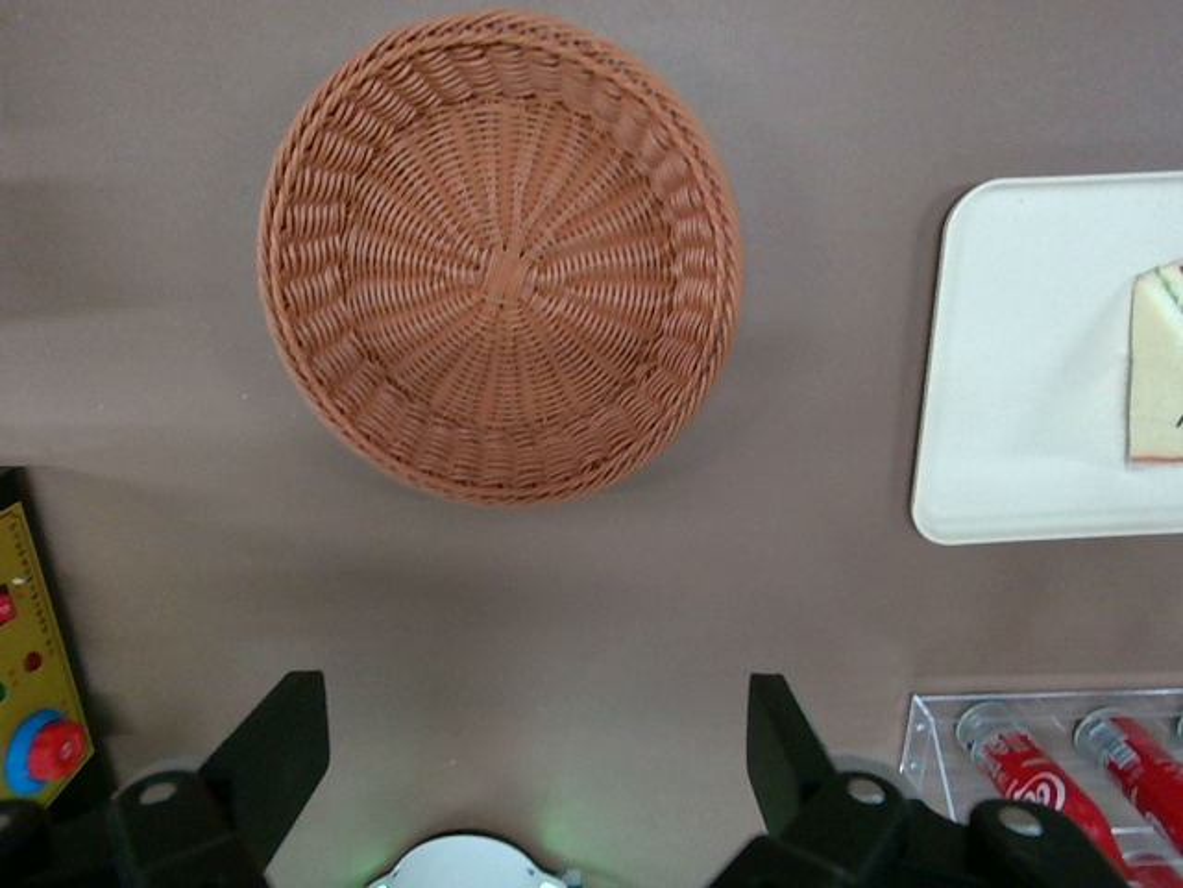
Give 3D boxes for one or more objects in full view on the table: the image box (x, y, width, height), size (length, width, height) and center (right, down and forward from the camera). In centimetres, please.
brown wicker basket: [259, 11, 482, 494]; [28.0, 28.0, 6.1]; [-5.6, -10.6, 46.0] cm

